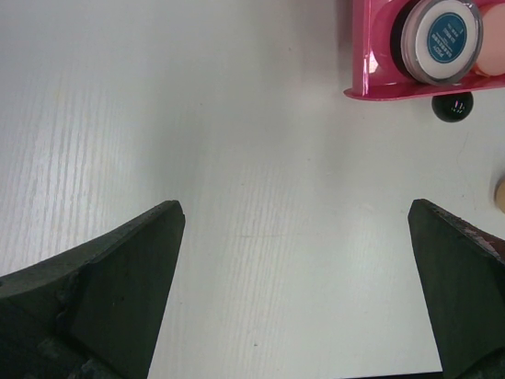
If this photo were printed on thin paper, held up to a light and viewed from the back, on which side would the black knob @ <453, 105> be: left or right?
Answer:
Left
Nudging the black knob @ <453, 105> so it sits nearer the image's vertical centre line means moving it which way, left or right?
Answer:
Left
